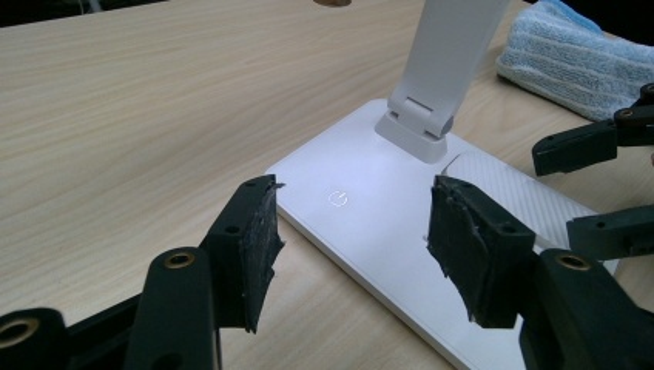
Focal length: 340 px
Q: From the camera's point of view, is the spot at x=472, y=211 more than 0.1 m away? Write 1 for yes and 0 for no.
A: 0
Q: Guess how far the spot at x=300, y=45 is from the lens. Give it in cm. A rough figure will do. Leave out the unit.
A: 33
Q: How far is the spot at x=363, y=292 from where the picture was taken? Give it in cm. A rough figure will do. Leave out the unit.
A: 16
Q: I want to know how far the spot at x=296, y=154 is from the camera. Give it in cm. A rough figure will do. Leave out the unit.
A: 20
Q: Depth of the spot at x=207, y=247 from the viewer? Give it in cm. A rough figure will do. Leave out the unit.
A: 7
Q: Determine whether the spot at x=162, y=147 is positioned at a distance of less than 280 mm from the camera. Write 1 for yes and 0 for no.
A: 1
